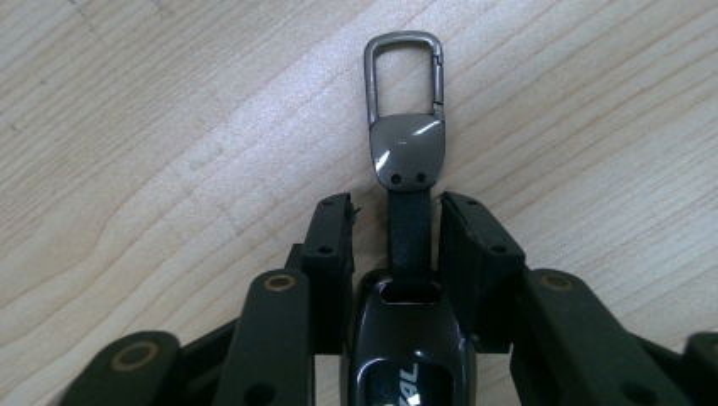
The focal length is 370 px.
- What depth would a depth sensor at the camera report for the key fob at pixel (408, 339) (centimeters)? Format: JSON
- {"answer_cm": 8.7}
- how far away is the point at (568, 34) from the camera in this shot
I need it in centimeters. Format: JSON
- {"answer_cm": 9.9}
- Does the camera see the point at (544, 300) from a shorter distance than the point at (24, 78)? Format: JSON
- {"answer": true}
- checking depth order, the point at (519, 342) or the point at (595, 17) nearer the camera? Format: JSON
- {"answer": "point at (519, 342)"}
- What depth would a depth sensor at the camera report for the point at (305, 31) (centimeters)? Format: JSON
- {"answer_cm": 10.3}
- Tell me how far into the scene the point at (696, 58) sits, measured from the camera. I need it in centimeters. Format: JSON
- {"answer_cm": 9.9}
